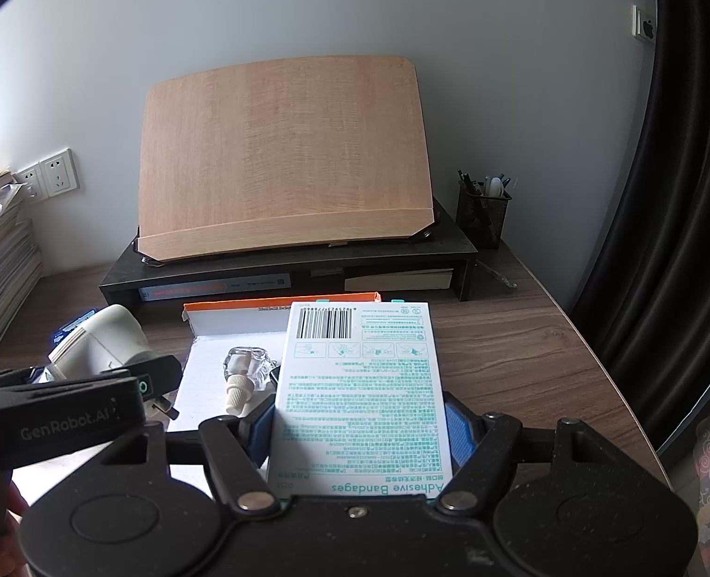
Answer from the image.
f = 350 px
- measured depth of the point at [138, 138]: 17.8 in.
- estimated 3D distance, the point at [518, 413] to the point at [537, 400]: 1.2 in.
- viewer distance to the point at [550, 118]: 20.0 in.
